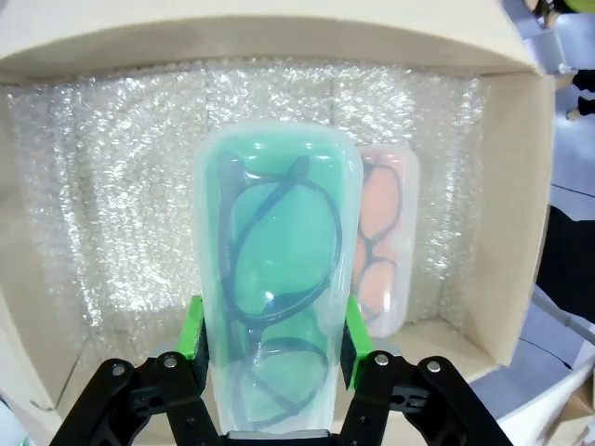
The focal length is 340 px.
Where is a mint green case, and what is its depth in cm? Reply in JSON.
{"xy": [274, 241], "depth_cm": 11.2}
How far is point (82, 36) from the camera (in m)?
0.114
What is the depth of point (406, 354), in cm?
28.1
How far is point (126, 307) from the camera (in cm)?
24.8
